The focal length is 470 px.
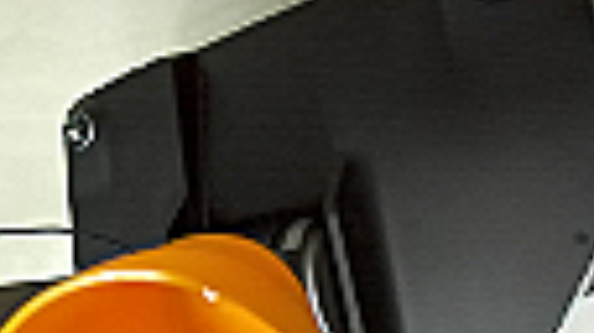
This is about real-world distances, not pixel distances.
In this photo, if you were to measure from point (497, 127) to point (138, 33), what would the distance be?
77.2cm

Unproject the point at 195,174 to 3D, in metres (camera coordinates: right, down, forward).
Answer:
(-0.128, 0.010, 0.584)

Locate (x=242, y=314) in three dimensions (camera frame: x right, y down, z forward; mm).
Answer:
(-20, 54, 168)

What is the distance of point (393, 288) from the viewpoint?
43.1cm

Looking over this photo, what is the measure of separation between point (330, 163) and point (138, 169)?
0.875 feet

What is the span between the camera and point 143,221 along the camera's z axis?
59.3 cm

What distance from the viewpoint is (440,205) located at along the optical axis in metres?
0.427

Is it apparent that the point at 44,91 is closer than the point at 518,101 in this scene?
No

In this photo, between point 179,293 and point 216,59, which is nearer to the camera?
point 179,293

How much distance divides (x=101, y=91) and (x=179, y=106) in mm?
143

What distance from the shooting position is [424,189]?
0.433 metres

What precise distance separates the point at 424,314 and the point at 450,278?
0.039 meters

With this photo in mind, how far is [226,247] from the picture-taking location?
153 mm

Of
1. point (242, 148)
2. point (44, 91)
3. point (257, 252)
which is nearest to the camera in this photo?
point (257, 252)

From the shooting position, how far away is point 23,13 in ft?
3.666

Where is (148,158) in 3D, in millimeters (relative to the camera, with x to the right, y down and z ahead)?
(-194, -10, 598)

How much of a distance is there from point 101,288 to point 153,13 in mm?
909

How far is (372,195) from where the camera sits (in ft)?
1.463

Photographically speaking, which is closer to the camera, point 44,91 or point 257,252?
point 257,252

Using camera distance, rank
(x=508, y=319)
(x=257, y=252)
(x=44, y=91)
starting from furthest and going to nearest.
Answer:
(x=44, y=91)
(x=508, y=319)
(x=257, y=252)

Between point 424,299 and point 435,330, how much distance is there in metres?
0.027

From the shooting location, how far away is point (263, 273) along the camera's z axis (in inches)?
5.52

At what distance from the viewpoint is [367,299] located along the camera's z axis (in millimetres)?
435
